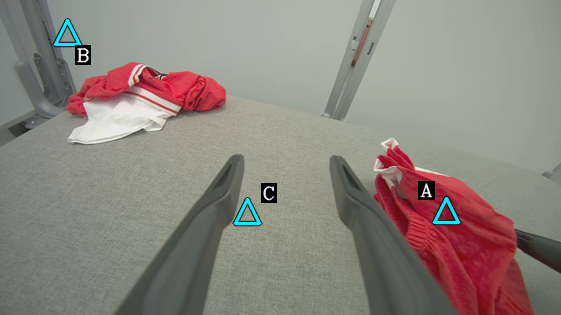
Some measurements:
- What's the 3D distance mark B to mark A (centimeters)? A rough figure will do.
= 111
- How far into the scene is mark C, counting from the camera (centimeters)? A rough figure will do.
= 22
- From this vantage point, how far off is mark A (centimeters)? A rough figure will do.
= 18
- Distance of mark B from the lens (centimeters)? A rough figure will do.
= 69
